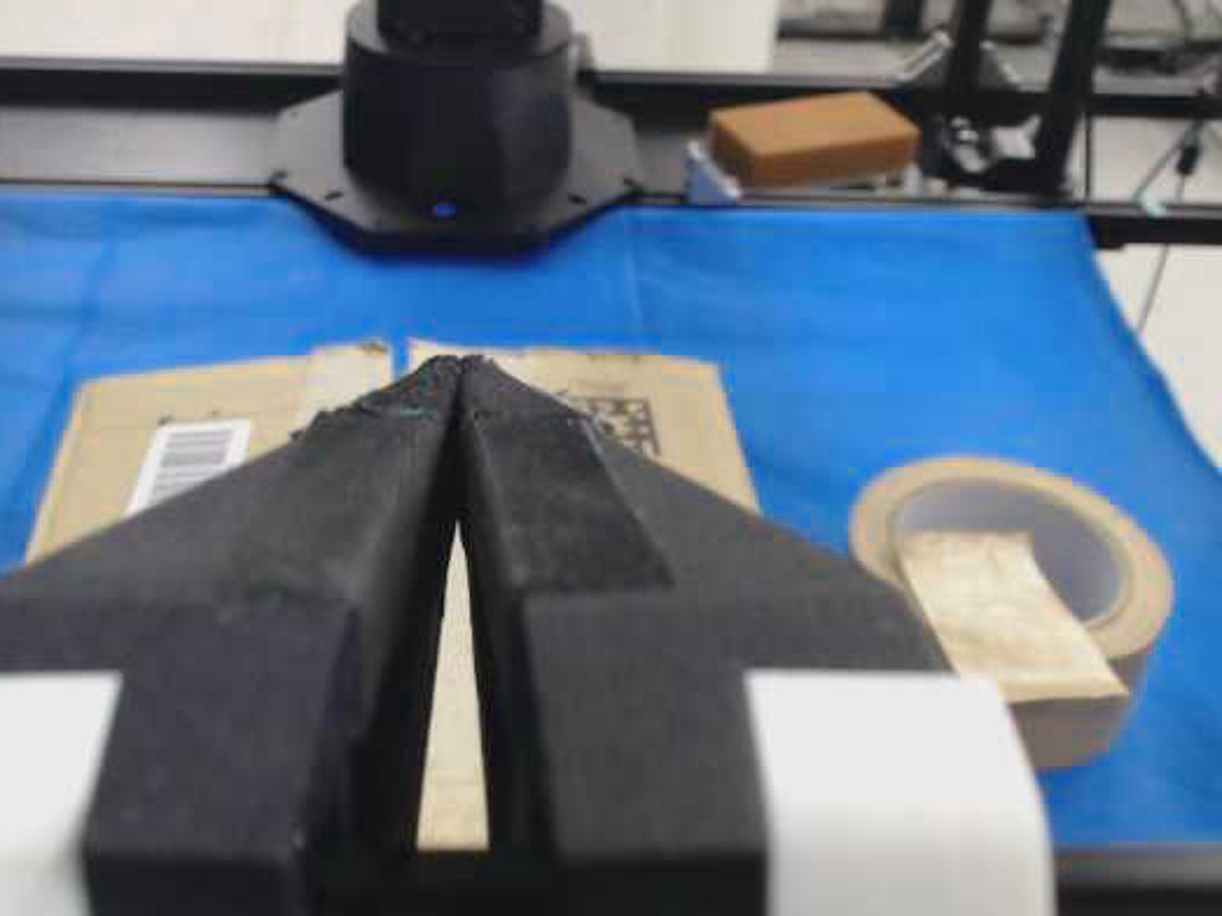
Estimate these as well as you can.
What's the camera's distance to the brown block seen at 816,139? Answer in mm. The distance between the lens and the brown block seen at 816,139 is 803 mm.
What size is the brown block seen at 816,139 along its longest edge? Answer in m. Measured along its longest side, the brown block seen at 816,139 is about 0.112 m.
